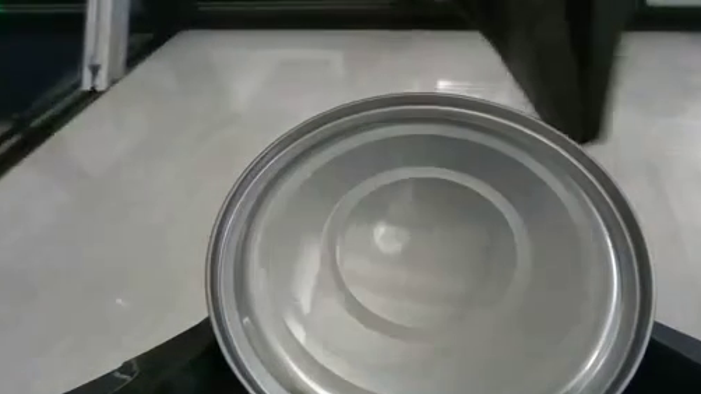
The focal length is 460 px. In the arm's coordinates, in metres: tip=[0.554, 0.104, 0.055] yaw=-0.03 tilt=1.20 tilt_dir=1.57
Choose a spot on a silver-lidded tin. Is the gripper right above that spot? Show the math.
Silver-lidded tin: pixel (425, 281)
Going straight down, the gripper lands at: (430, 327)
Offset right in the image ≈ -0.002 m
Offset up in the image ≈ -0.005 m (as if seen from straight overhead; perspective puts the point's pixel above the landing spot)
Image right, in the arm's axes = (cos(yaw), sin(yaw)) = (cos(-0.03), sin(-0.03)) = (1.000, -0.030)
Image up, in the arm's axes = (-sin(yaw), cos(yaw)) = (0.030, 1.000)
Move = offset right * image right + offset up * image up = -0.002 * (1.000, -0.030) + (-0.005) * (0.030, 1.000) = (-0.002, -0.005) m
Goal = tip + move = (0.554, 0.104) + (-0.002, -0.005) = (0.552, 0.099) m
Distance to move = sqrt((-0.002)^2 + (-0.005)^2) = 0.005 m
Lined up (within 0.02 m)? 0.005 < 0.02, so yes
